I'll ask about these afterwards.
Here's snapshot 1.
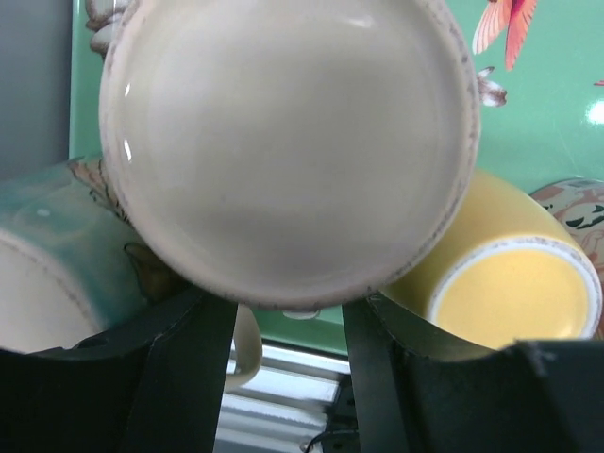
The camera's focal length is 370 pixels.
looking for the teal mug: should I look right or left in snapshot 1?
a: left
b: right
a
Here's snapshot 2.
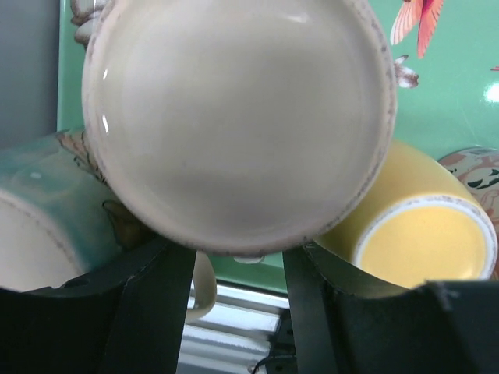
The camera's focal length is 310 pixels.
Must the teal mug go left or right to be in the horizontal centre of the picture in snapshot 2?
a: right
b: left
a
